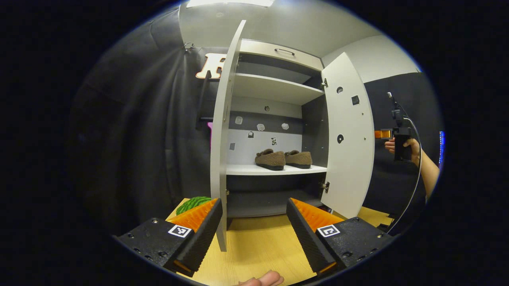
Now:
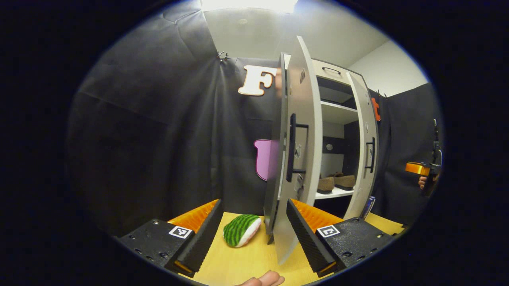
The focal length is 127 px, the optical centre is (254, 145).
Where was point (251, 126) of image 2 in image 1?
[206, 108]
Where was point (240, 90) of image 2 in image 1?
[197, 75]
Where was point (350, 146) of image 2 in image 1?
[308, 126]
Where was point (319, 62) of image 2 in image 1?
[275, 45]
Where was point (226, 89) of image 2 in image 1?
[186, 75]
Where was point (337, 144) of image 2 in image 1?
[294, 124]
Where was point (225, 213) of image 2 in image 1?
[184, 197]
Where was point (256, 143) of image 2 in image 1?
[209, 123]
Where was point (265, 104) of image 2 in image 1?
hidden
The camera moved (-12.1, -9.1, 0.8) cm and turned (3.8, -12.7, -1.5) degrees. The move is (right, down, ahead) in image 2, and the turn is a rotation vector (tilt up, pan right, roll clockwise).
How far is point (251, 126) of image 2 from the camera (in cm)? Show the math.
Match in image 1: (206, 108)
Lens distortion: too large to triangulate
Depth by eye ≈ 83.4 cm
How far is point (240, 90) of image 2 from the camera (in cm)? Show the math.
Match in image 1: (197, 75)
Lens distortion: too large to triangulate
Depth by eye ≈ 83.4 cm
